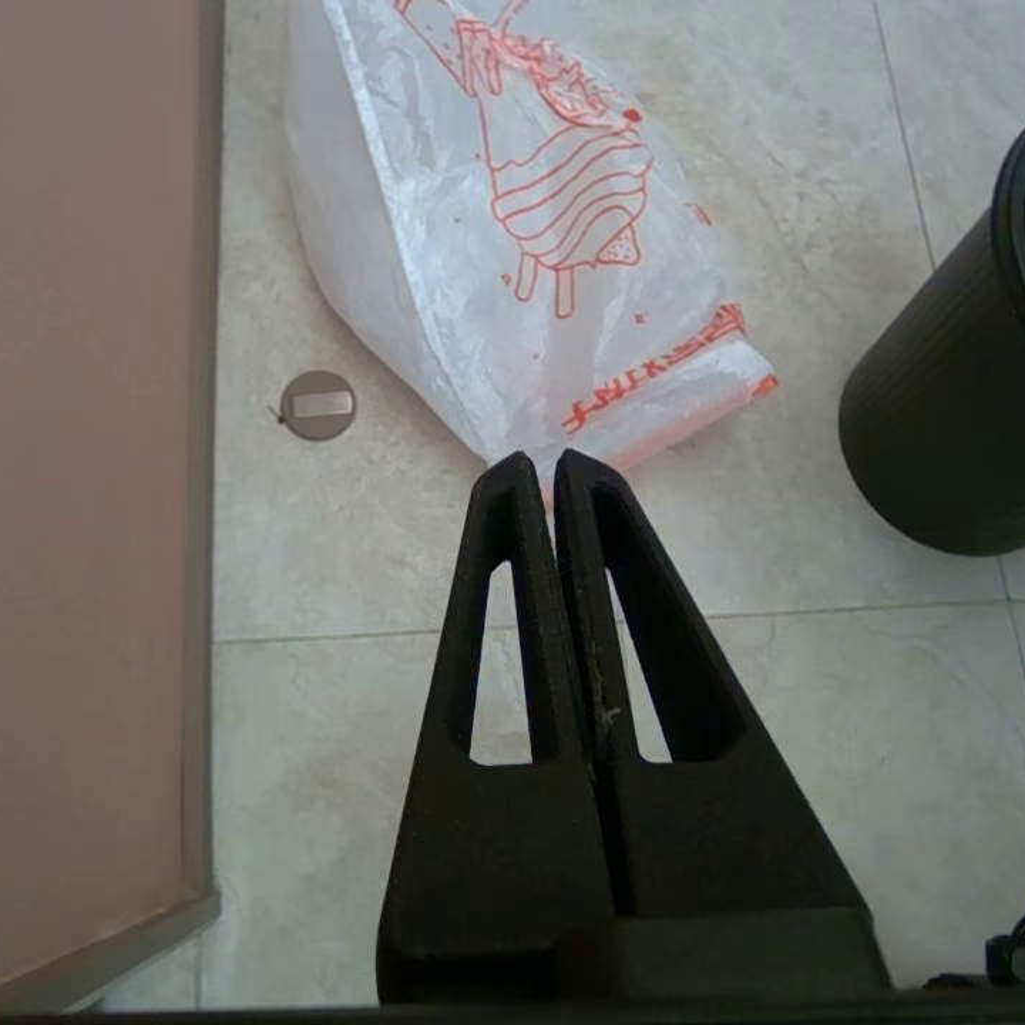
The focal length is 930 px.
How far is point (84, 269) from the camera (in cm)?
50.4
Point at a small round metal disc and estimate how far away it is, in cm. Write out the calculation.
Position in the image: (315, 400)
Endpoints: (293, 431), (343, 380)
Size in the image = sqrt((343 - 293)^2 + (431 - 380)^2) = 71 px
True size ≈ 5.7 cm
Distance from the camera = focal length * true size / size in the image = 930 * 5.7 / 71 = 74.7 cm
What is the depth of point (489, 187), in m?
0.672
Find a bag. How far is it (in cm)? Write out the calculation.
Position in the image: (504, 222)
Endpoints: (332, 303), (652, 129)
Size in the image = sqrt((652 - 332)^2 + (303 - 129)^2) = 364 px
True size ≈ 27.8 cm
Distance from the camera = focal length * true size / size in the image = 930 * 27.8 / 364 = 71.0 cm
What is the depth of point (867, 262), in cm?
81.1
